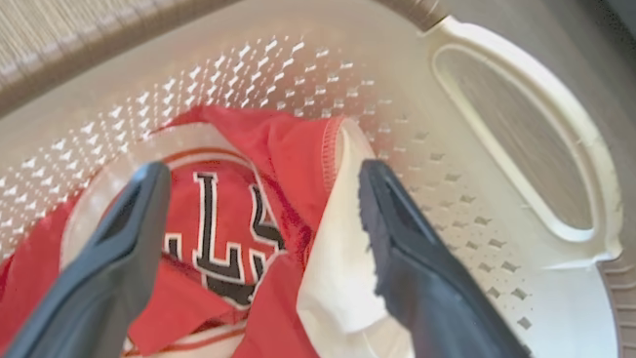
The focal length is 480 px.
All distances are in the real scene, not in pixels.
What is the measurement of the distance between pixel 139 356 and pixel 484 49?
0.209m

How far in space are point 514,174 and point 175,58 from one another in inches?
5.76

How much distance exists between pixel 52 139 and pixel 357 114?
0.136 m

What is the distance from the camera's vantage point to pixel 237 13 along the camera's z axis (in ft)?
0.566

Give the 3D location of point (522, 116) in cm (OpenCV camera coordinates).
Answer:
(16.4, -5.1, 39.9)

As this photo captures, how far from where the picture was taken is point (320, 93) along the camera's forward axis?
23.4 cm

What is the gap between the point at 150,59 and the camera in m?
0.167

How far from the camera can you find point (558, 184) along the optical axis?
15.71 inches

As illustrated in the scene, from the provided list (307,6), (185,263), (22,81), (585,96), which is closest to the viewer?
(22,81)

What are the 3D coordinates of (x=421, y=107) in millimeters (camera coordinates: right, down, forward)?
(46, -32, 218)

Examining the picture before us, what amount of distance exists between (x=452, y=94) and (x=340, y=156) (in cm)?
5.4

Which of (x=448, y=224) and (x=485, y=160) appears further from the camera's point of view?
(x=448, y=224)

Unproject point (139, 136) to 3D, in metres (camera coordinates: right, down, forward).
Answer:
(-0.086, -0.020, 0.226)

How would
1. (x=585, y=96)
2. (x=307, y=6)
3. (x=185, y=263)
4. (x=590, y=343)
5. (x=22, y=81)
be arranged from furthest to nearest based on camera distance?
1. (x=585, y=96)
2. (x=185, y=263)
3. (x=590, y=343)
4. (x=307, y=6)
5. (x=22, y=81)

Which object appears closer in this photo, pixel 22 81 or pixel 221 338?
pixel 22 81

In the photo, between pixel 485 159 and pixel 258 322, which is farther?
pixel 258 322

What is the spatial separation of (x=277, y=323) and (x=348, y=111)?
111 mm

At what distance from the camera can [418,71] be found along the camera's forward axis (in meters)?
0.205

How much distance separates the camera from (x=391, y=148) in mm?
246

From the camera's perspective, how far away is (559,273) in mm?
216

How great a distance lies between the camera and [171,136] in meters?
0.237

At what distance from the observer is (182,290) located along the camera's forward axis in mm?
241

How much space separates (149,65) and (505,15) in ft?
1.125
